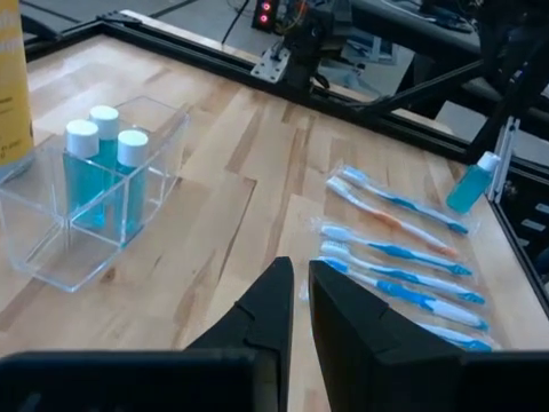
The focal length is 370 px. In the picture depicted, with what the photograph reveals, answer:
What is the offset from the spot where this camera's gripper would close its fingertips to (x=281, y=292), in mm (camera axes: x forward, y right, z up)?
(-28, -6, 1)

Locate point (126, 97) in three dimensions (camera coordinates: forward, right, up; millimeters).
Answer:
(529, -214, 156)

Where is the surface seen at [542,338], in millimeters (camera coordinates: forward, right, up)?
(393, 284, -140)

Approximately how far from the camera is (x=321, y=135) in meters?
0.619

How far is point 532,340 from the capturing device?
38.5cm

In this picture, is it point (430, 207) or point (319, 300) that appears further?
point (430, 207)

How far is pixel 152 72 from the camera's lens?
61.6 cm

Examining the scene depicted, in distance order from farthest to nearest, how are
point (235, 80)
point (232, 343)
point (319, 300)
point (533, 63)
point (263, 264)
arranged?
point (235, 80)
point (533, 63)
point (263, 264)
point (319, 300)
point (232, 343)

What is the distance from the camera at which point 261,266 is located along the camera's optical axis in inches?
14.22

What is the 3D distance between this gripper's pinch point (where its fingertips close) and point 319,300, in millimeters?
20

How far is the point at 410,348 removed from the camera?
5.9 cm

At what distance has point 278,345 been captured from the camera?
0.201 ft

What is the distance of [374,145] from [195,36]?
44.9 centimetres

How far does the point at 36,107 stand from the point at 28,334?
12.39 inches

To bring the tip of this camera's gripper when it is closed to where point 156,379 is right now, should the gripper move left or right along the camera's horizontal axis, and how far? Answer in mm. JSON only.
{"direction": "left", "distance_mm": 19}

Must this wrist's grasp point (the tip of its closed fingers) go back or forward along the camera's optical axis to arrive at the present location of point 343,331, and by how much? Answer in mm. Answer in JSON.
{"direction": "back", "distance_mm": 37}

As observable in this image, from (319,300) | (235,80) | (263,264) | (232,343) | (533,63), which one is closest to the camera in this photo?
(232,343)

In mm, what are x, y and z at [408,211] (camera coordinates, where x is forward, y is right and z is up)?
(513, 184, -7)

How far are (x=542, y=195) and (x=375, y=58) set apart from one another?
9.268 ft

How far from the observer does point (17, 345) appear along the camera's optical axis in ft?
0.789

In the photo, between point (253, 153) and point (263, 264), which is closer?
point (263, 264)

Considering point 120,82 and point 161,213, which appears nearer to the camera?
point 161,213

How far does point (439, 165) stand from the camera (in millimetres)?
666

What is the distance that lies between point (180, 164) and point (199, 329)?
0.729 feet

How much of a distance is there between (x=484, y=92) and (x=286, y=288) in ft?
3.325

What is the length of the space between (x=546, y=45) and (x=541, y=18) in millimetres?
34

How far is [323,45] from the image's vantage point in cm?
63.3
